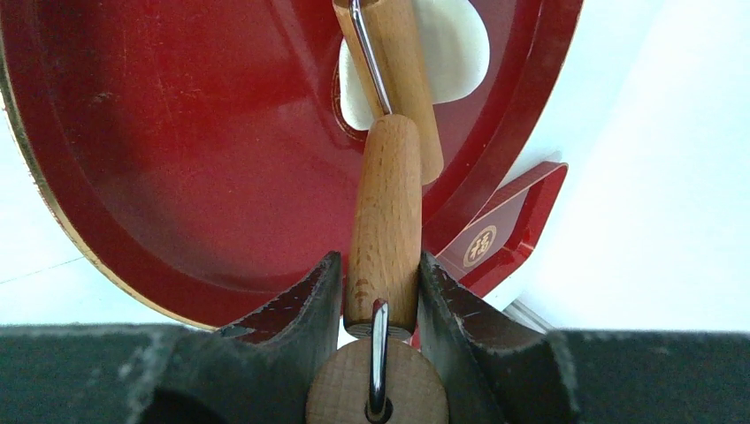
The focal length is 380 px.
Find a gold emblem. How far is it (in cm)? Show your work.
Position in the image: (480, 245)
Endpoints: (464, 266), (494, 226)
Apparent size = sqrt((494 - 464)^2 + (266 - 226)^2) = 50 px
Real size: about 5.5 cm
Distance = focal length * real size / apparent size = 380 * 5.5 / 50 = 41.8 cm
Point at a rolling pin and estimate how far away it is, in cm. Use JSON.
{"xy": [394, 43], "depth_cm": 15.5}
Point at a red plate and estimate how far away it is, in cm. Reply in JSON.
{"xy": [191, 147], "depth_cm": 15.3}
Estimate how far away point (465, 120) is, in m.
0.278
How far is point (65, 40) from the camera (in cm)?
11.0
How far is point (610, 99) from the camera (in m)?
0.465
